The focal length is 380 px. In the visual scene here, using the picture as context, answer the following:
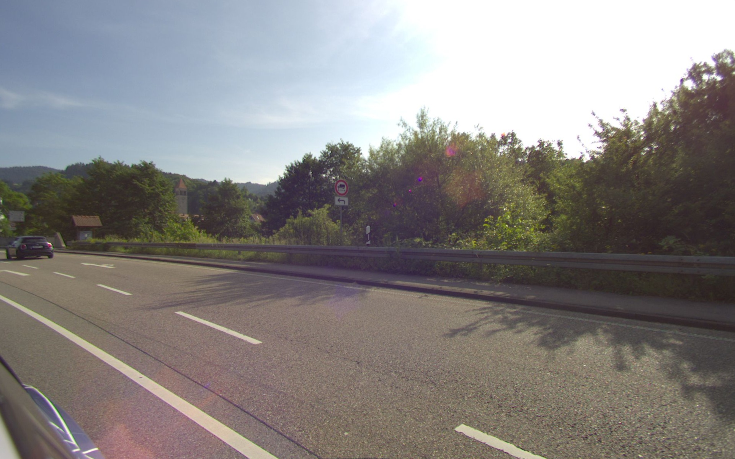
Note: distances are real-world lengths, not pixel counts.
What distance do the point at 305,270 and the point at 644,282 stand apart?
362 inches

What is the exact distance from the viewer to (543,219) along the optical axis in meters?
14.8

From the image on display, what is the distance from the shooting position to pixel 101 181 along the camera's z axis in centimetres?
4937

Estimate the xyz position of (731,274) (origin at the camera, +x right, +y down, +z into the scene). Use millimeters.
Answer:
(5960, 725, 6153)

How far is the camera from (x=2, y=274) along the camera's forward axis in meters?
15.3

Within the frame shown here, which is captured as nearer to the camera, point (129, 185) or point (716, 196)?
point (716, 196)

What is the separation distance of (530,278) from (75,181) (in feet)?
210

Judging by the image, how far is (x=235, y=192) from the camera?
45764mm

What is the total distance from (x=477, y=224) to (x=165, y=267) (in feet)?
43.0

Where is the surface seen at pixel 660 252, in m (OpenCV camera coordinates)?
(6.24, 0.49, 7.98)

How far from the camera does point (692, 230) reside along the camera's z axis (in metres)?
7.35

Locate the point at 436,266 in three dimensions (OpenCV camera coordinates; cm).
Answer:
(199, 100, 1017)

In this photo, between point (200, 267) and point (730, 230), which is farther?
point (200, 267)

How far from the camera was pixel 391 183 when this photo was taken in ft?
52.4

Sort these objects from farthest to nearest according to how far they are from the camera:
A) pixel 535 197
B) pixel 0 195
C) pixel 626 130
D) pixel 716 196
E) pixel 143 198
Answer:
pixel 0 195, pixel 143 198, pixel 535 197, pixel 626 130, pixel 716 196

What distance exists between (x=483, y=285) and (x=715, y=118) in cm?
693

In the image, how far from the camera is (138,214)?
46939mm

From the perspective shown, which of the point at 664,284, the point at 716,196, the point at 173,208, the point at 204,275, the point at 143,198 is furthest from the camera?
the point at 173,208

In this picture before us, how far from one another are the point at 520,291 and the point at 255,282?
699 cm

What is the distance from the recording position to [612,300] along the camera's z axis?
6.65 meters

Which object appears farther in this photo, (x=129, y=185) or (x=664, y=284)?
(x=129, y=185)

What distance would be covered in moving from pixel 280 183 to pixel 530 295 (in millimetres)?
37810

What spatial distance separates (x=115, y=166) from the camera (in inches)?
1990
